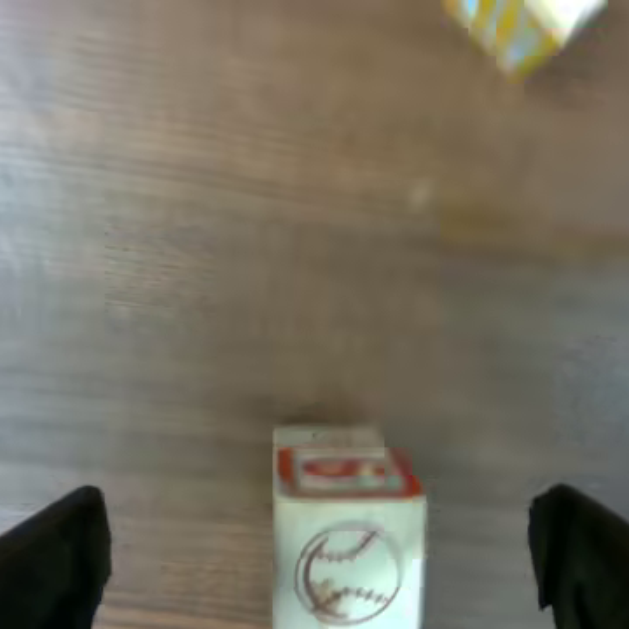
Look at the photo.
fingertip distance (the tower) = 1.4cm.
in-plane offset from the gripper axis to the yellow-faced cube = Right by 4.8cm, up by 7.5cm.
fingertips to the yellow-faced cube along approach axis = 8.6cm.
